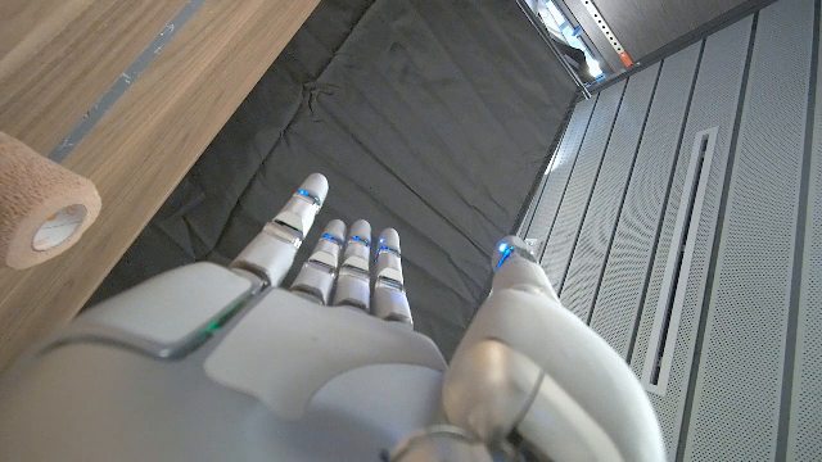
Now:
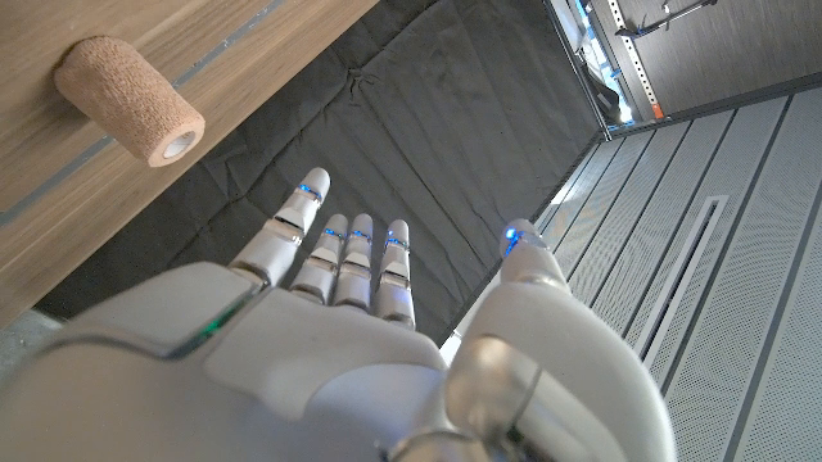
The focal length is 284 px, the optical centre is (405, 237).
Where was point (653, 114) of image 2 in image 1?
[622, 63]
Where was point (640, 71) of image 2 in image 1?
[601, 23]
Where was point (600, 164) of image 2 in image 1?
[580, 125]
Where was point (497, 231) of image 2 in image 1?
[495, 219]
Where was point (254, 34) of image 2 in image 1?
[166, 60]
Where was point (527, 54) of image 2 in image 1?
[488, 27]
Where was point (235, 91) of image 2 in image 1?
[166, 135]
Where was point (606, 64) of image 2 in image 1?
[566, 24]
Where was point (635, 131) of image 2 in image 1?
[608, 84]
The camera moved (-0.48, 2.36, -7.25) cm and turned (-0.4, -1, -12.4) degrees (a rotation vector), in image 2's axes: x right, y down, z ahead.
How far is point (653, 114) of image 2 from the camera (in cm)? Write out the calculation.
Same point in image 1: (622, 63)
Lens distortion: small, but non-square pixels can throw off triangulation
Estimated depth ≈ 204.6 cm
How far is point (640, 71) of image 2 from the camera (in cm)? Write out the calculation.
Same point in image 1: (601, 23)
Lens distortion: small, but non-square pixels can throw off triangulation
Estimated depth ≈ 193.2 cm
